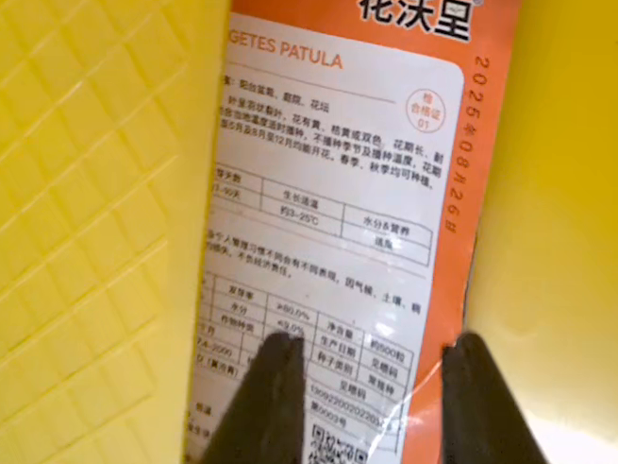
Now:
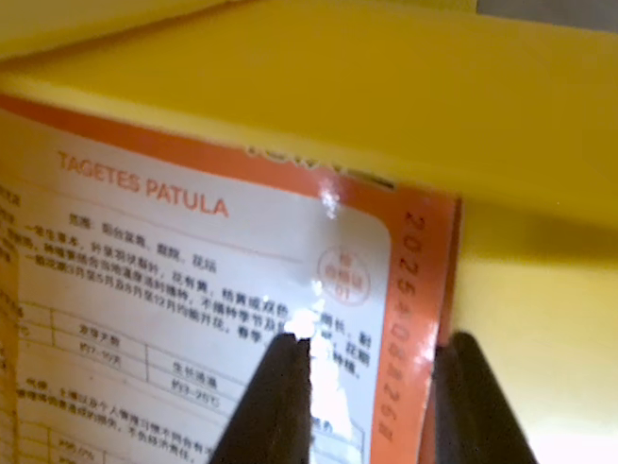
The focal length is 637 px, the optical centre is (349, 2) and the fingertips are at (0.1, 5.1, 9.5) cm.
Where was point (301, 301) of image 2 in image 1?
[392, 132]
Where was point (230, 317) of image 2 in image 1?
[336, 148]
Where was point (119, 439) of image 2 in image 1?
[229, 264]
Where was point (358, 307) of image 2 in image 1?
[434, 133]
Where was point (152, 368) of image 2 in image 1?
[265, 197]
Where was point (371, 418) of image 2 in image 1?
[439, 220]
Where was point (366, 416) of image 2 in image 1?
[435, 219]
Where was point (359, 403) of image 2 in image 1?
[430, 210]
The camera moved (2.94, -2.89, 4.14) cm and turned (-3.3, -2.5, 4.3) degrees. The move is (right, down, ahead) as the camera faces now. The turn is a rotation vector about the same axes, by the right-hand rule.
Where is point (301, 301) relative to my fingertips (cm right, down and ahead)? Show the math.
In image 1: (392, 132)
Lens distortion: small
Without the rotation = (392, 132) rotated by (3.3, 2.5, -4.3) degrees = (428, 90)
Shift in y = 90 − 301 = -211 px
Pixels from centre = 90 − 2 = 88 px
Depth = (focal length × move down − pixels from centre × move ahead) / shift = (637 × (-2.89) − 88 × 4.14) / (-211) = (-1840.93 − 364.32) / (-211) = -2205.25 / (-211) = 10.5 cm
Right of the camera ≈ -0.8 cm
Down from the camera ≈ 4.6 cm
Offset = (right, down, depth) − fingertips = (-0.8, 4.6, 10.5) − (0.1, 5.1, 9.5) = (-0.9, -0.5, 1.0) cm
Between the fingers? maybe
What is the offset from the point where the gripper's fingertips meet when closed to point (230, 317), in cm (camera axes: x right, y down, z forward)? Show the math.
In image 1: (336, 148)
Lens distortion: small
Without the rotation = (336, 148) rotated by (3.3, 2.5, -4.3) degrees = (373, 109)
Shift in y = 109 − 317 = -208 px
Pixels from centre = 109 − 2 = 107 px
Depth = (focal length × move down − pixels from centre × move ahead) / shift = (637 × (-2.89) − 107 × 4.14) / (-208) = (-1840.93 − 442.98) / (-208) = -2283.91 / (-208) = 11.0 cm
Right of the camera ≈ -2.1 cm
Down from the camera ≈ 5.1 cm
Offset = (right, down, depth) − fingertips = (-2.1, 5.1, 11.0) − (0.1, 5.1, 9.5) = (-2.2, 0.0, 1.5) cm
Between the fingers? maybe
